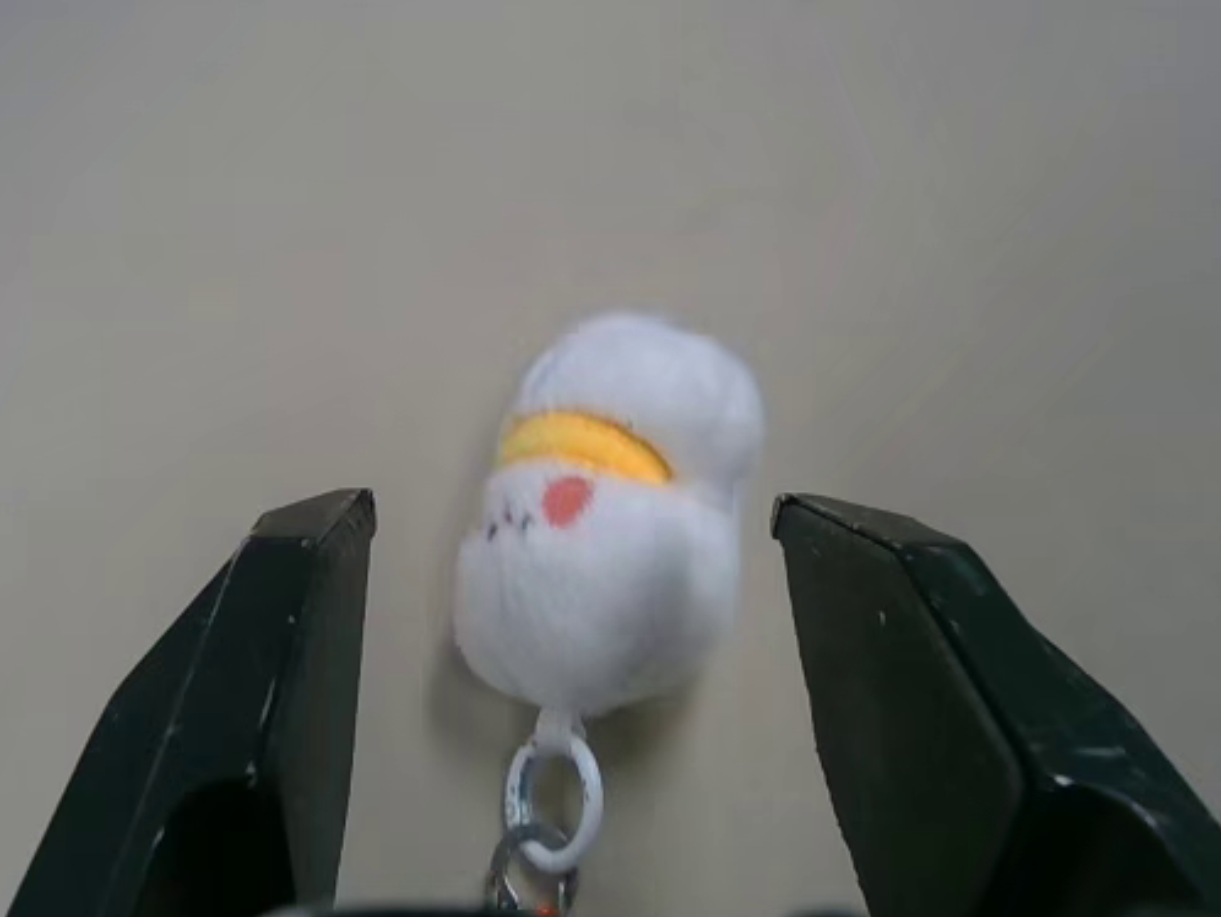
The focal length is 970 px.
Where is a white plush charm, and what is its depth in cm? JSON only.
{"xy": [599, 562], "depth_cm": 13.0}
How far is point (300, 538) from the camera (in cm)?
8.0
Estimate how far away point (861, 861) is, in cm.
8.1
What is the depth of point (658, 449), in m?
0.145
